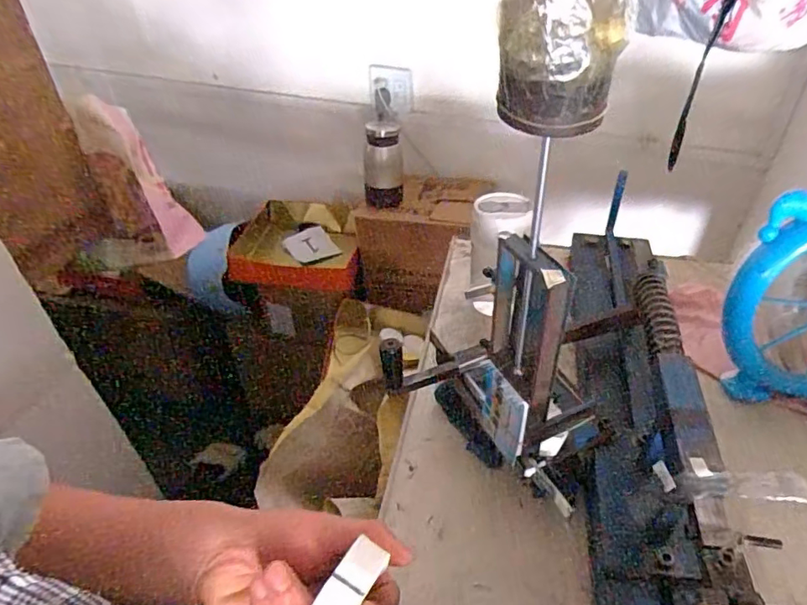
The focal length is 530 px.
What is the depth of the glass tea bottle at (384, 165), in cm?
109.8
